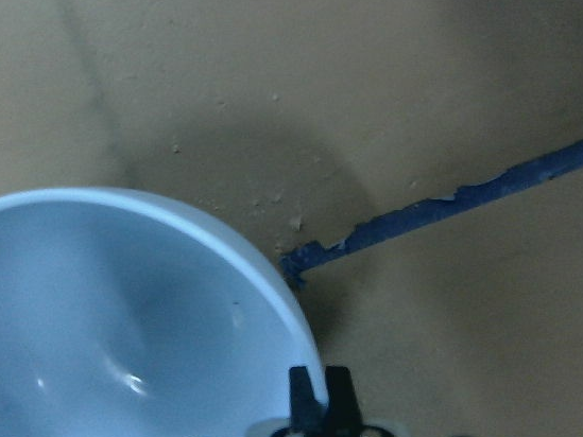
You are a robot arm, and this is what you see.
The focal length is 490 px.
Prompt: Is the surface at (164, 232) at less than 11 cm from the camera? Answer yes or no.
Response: no

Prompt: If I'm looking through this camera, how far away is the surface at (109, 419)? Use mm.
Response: 183

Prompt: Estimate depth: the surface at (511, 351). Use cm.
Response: 20.2

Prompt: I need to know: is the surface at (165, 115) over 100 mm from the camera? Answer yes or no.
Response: yes

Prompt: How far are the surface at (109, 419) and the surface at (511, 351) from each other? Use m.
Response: 0.160

